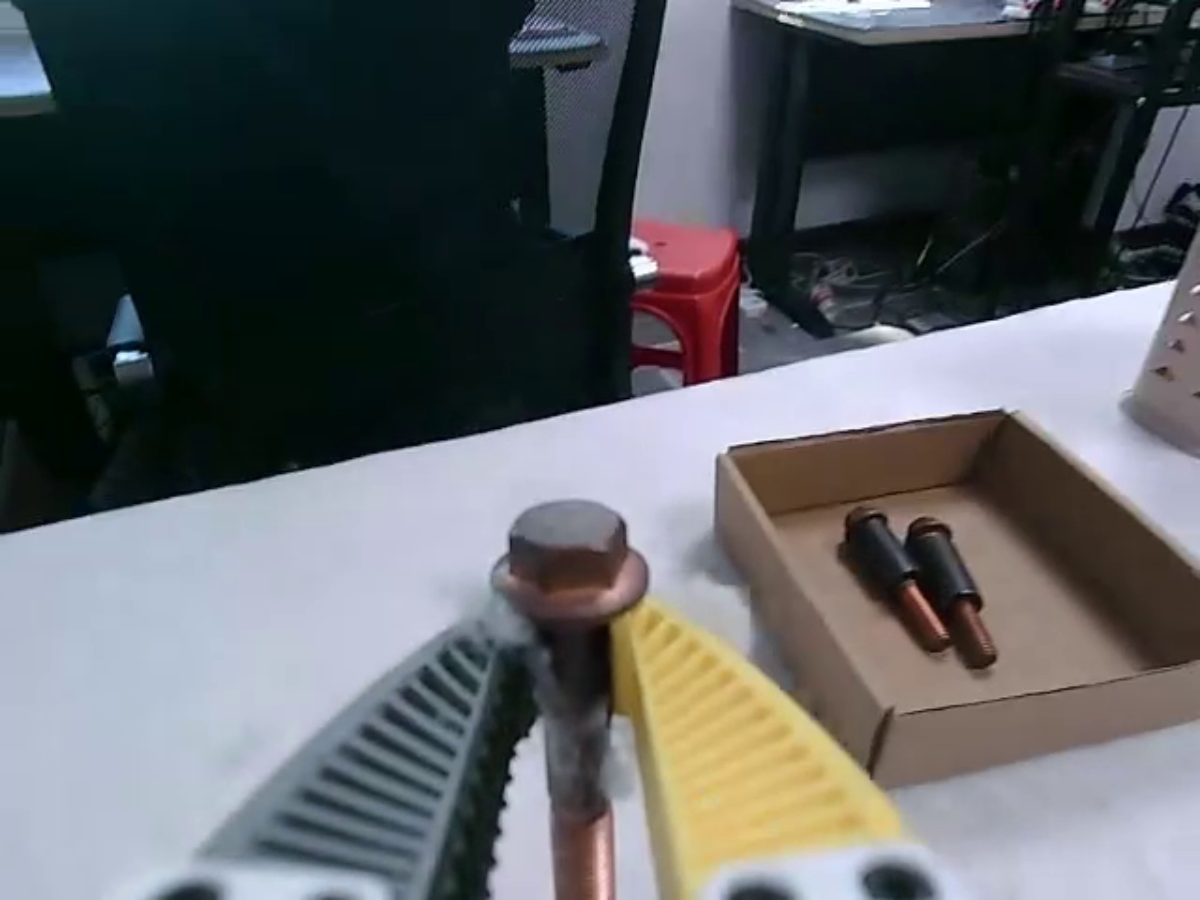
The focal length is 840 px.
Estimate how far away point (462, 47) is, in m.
0.637
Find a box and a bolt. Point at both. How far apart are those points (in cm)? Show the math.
Box: at (1090, 595), depth ~ 36.1 cm
Bolt: at (876, 552), depth ~ 37.3 cm
Difference across the image ~ 8.9 cm
Depth difference = 37.3 - 36.1 = 1.2 cm
Straight-line distance = sqrt(difference across the image**2 + depth difference**2) = sqrt(8.9**2 + 1.2**2) = 9.0 cm
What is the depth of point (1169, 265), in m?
2.396
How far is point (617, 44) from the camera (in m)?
0.701
